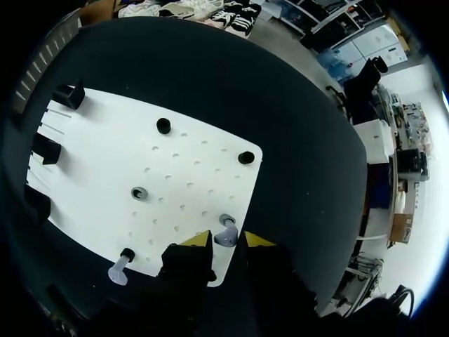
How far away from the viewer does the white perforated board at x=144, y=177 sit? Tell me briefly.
From the lens, the white perforated board at x=144, y=177 is about 4.4 inches away.
